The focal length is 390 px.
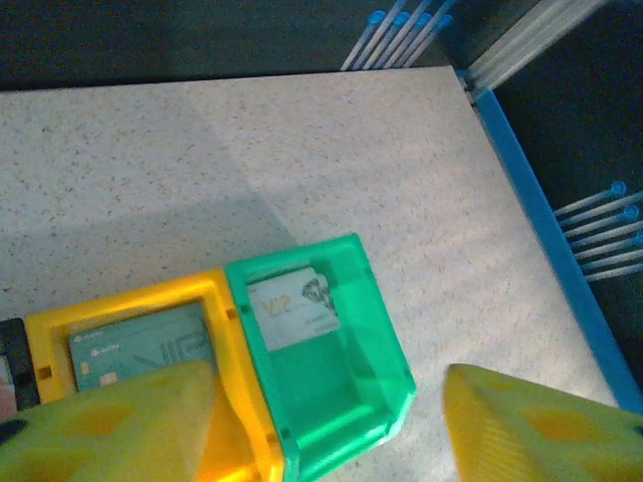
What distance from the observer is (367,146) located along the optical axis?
0.48 metres

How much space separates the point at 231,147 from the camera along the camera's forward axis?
1.325ft

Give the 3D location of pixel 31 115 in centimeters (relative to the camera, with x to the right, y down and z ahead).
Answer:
(-24.9, -10.7, 33.2)

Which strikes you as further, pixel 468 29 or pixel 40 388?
pixel 468 29

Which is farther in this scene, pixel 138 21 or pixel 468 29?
pixel 468 29

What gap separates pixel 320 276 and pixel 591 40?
49.2cm

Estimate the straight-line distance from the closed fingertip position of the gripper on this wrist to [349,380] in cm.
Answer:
30.0

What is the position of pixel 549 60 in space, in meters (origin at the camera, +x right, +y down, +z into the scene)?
(0.333, -0.263, 0.567)

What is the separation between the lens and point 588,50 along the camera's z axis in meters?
0.52

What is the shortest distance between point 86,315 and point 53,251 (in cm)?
10.6

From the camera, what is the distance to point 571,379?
0.51m

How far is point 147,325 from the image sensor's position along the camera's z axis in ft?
1.01

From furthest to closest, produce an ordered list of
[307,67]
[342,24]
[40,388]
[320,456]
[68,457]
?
[307,67] > [342,24] > [320,456] > [40,388] > [68,457]

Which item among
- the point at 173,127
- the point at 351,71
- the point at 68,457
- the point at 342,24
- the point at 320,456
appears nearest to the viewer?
the point at 68,457

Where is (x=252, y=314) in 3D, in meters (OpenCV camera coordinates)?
(-0.049, 0.053, 0.280)

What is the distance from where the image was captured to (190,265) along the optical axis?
35.0 cm

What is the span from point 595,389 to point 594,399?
0.01 metres

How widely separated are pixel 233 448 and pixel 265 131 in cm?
30.9

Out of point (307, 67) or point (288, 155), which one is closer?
point (288, 155)

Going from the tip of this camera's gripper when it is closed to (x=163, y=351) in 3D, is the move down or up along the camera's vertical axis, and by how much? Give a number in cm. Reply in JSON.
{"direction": "down", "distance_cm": 5.4}

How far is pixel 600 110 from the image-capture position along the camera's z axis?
0.53m

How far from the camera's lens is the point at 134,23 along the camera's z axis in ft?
1.05

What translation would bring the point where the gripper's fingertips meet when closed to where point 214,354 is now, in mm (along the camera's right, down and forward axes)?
(-89, 60, 227)

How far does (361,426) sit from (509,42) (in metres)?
0.57

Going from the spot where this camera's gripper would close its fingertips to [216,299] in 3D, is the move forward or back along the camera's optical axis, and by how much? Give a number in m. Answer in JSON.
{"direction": "forward", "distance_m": 0.185}

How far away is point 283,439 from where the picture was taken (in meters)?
0.26

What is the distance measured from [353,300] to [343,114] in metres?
0.25
